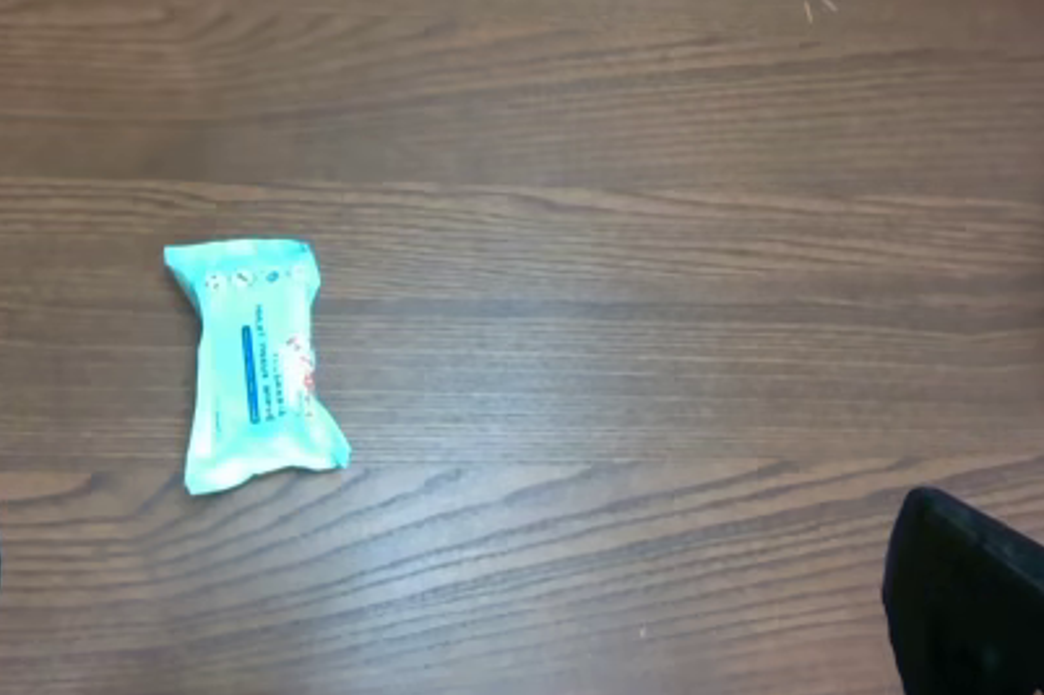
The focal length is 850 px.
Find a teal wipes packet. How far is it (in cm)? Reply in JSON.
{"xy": [264, 430], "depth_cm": 39.8}
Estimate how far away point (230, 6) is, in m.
0.53
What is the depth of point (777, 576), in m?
0.43
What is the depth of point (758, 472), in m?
0.45
